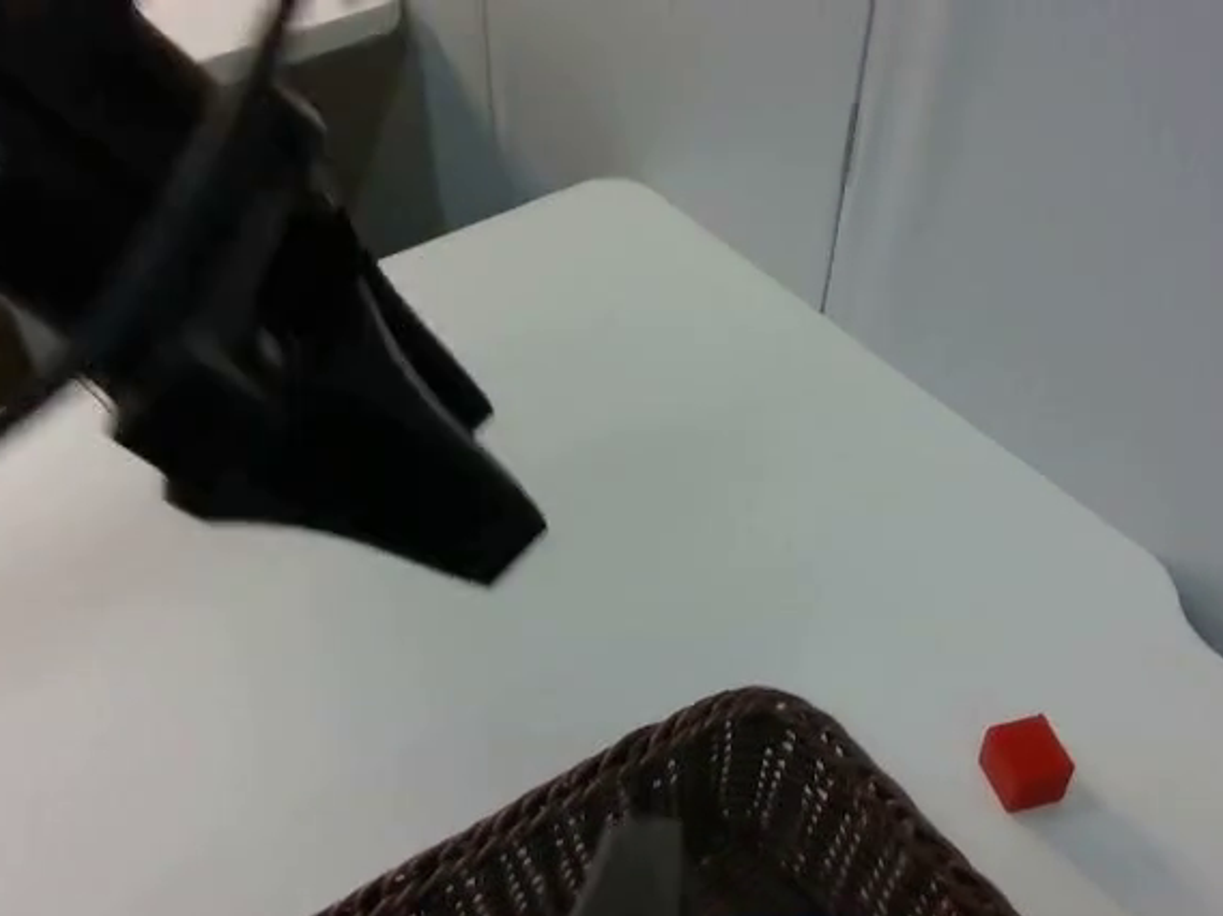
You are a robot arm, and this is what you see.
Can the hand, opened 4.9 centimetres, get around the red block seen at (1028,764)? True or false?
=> True
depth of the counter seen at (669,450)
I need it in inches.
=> 29.4 inches
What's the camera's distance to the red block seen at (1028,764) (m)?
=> 0.576 metres
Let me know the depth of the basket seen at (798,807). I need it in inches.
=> 21.7 inches
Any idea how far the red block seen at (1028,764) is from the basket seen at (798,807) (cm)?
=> 10.7 centimetres
